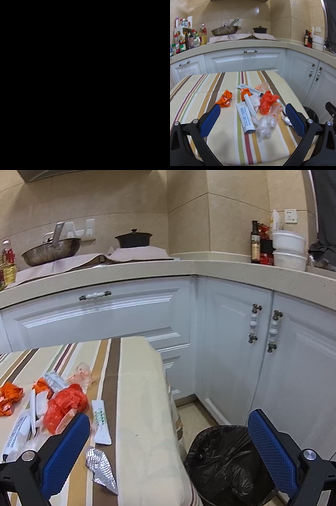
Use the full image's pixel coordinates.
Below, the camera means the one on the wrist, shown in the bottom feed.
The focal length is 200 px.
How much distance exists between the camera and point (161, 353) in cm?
88.3

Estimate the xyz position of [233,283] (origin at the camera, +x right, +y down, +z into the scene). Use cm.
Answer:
(21.4, -18.2, 60.3)

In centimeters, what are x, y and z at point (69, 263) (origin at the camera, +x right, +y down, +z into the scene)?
(-38.4, -30.6, 66.9)

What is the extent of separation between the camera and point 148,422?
0.269 m

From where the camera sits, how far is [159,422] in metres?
0.269

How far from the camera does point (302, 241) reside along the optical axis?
2.214 ft

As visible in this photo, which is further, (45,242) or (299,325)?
(45,242)

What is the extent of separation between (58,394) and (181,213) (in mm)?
1148

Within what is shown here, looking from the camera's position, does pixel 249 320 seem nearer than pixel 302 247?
Yes

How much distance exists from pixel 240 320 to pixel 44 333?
2.321 ft

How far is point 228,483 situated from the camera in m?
0.411

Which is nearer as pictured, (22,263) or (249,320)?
(249,320)

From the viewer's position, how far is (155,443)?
232mm

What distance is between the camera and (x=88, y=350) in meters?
0.509

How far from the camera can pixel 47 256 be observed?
2.310ft

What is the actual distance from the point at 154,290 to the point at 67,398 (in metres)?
0.581

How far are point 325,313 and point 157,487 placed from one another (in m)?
0.448

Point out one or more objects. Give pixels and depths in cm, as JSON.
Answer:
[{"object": "foil scrap", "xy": [100, 468], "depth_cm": 18.0}, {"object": "bin", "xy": [224, 467], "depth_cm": 45.9}]
